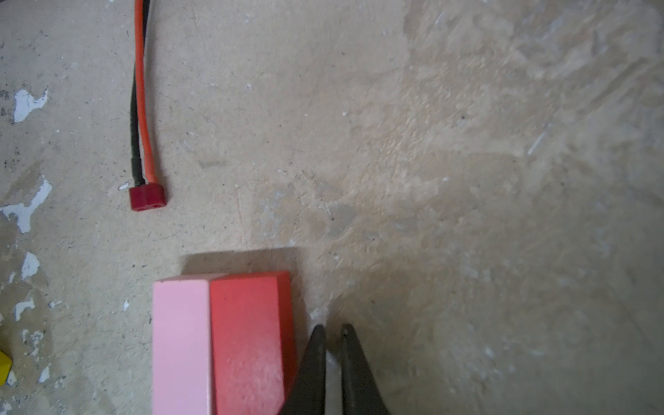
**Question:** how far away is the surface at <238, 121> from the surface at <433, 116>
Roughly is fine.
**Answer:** 9 cm

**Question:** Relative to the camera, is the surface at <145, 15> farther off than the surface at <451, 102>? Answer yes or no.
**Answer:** yes

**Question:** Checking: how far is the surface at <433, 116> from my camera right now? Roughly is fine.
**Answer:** 10 cm

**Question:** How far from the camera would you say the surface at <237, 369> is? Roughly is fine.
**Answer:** 9 cm

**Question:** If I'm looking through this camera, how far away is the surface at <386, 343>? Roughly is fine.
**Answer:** 10 cm

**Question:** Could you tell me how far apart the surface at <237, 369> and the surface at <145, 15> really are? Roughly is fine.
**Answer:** 18 cm

